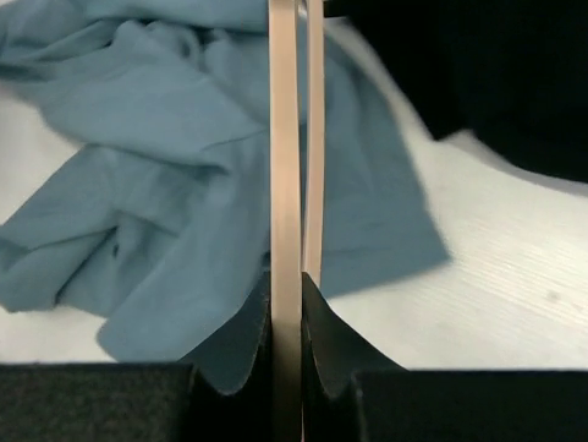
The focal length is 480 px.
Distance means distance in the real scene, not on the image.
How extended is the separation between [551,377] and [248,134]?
0.288 meters

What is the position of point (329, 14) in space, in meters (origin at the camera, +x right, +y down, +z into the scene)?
(0.029, -0.169, 0.390)

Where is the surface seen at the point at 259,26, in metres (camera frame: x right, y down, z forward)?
(-0.028, -0.158, 0.388)

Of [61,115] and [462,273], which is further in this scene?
[61,115]

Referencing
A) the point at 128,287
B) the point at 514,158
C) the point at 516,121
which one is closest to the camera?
the point at 516,121

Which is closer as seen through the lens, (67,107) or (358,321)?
(358,321)

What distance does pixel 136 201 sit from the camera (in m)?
0.346

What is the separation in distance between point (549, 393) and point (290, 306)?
75 millimetres

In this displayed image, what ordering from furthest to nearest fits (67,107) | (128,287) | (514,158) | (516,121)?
1. (67,107)
2. (128,287)
3. (514,158)
4. (516,121)

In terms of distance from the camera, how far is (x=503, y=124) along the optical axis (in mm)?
294

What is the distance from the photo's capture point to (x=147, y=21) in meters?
0.399

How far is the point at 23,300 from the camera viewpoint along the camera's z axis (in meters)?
0.373

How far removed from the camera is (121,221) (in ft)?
1.149

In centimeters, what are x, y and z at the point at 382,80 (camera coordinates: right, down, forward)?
(6.9, -11.0, 37.6)

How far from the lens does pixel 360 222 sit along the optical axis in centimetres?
33.8

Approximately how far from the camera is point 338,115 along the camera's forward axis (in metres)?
0.354

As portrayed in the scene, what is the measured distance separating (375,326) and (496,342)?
0.262 feet

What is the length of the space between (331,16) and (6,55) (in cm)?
32.1

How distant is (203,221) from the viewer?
31.9 centimetres

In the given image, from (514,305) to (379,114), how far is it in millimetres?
166

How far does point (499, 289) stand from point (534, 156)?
0.090 meters

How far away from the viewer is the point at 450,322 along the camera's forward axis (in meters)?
0.326
